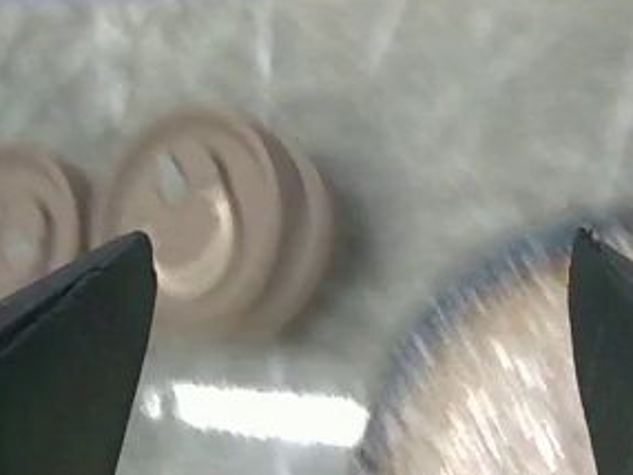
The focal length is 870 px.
Between the spot at x=167, y=38 and the spot at x=251, y=186, what's closest to the camera?
Options: the spot at x=251, y=186 | the spot at x=167, y=38
Answer: the spot at x=251, y=186
How far off is the spot at x=357, y=294 from whoever took this picture?
Options: 0.118 m | 0.234 m | 0.465 m | 0.924 m
Answer: 0.465 m
Of the spot at x=43, y=372 and the spot at x=507, y=76, which sits deeper in the scene?
Options: the spot at x=507, y=76 | the spot at x=43, y=372
Answer: the spot at x=507, y=76
Guess how far the spot at x=209, y=111 is from the lens.
Options: 0.856 m | 0.436 m | 1.680 m | 3.298 m
Answer: 0.436 m
Could you estimate how far the spot at x=530, y=398 is from the camera?
Options: 0.410 m | 0.585 m
Answer: 0.410 m
How long would a straight line from the spot at x=43, y=372 to the spot at x=209, y=111 be?
Options: 0.112 m | 0.337 m | 0.162 m | 0.233 m
Answer: 0.337 m
